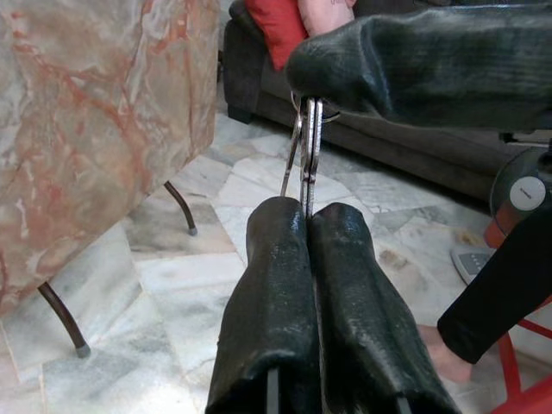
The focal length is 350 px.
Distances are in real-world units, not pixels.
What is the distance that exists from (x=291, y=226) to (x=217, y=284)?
976 mm

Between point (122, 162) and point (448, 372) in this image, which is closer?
point (122, 162)

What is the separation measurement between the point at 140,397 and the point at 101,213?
1.344 feet

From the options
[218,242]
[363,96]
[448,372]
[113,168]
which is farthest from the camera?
[218,242]

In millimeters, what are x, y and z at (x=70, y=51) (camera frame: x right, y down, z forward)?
(-325, -247, 542)

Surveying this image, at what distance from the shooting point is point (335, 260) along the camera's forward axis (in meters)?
0.074

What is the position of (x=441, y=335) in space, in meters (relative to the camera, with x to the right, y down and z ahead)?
(0.416, 0.321, 0.890)

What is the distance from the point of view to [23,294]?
0.626m

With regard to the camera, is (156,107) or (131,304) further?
(131,304)

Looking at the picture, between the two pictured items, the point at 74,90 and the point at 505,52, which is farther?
the point at 74,90

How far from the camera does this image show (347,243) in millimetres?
79

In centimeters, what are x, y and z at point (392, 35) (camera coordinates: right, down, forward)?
(2.8, -4.2, 8.4)

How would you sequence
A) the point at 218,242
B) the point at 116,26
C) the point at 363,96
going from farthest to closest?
the point at 218,242, the point at 116,26, the point at 363,96

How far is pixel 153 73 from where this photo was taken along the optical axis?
74.7cm

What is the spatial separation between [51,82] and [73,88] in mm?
43

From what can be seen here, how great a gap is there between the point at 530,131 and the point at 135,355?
3.006 ft

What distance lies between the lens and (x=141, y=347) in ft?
2.765

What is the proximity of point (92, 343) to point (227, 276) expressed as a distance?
15.01 inches

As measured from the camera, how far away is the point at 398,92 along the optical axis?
87mm

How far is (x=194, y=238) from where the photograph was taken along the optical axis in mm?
1134

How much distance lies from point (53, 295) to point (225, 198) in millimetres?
685

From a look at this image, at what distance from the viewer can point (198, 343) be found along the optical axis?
876 mm

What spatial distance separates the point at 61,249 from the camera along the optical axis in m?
0.677
